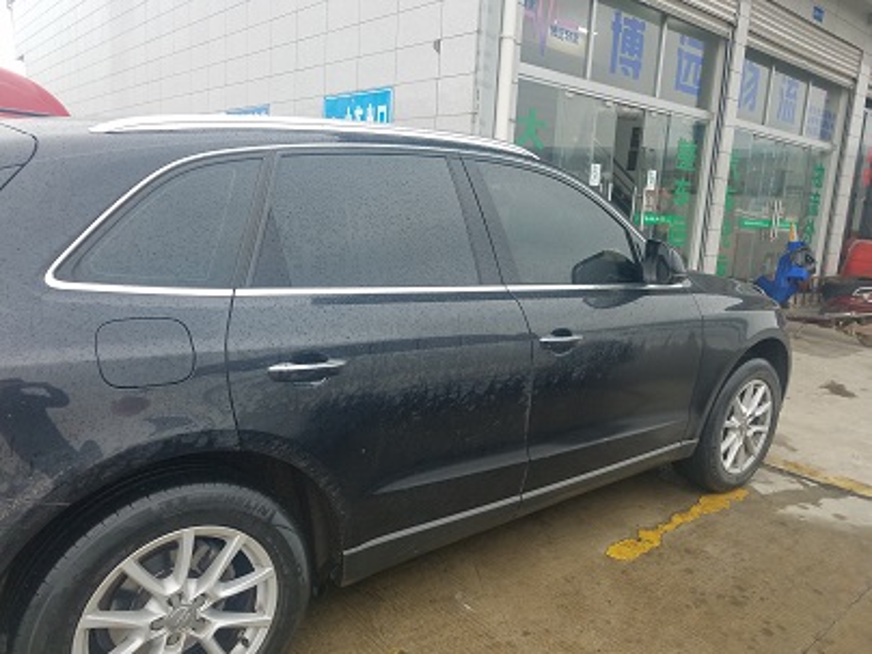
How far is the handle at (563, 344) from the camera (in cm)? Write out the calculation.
Opposite edges: (538, 341), (581, 340)
Real size ≈ 14.9 cm
Size in the image = √((581 - 538)² + (341 - 340)²) = 43 px
Focal length ≈ 650 px
Distance = focal length · real size / size in the image = 650 · 14.9 / 43 = 225.2 cm
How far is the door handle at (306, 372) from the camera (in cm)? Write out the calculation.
Opposite edges: (266, 371), (345, 365)
Real size ≈ 20.0 cm
Size in the image = √((345 - 266)² + (371 - 365)²) = 79 px
Distance = focal length · real size / size in the image = 650 · 20.0 / 79 = 164.6 cm
